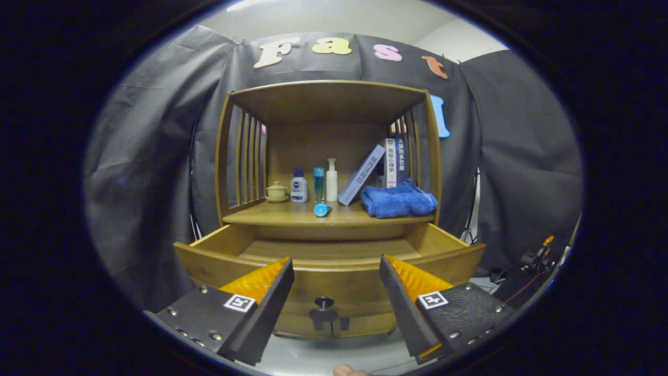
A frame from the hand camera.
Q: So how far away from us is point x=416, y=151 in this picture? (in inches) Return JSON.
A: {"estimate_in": 18.0}
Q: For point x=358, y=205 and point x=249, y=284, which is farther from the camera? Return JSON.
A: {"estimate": "point x=358, y=205"}
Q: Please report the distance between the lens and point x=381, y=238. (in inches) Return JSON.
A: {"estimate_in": 20.4}
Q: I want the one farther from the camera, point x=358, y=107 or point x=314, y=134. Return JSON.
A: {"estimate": "point x=314, y=134"}
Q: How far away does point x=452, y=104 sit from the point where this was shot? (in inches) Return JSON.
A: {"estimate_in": 28.2}
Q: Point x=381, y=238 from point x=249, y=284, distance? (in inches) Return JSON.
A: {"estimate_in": 19.0}
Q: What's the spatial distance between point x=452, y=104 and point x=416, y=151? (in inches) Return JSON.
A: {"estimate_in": 28.5}
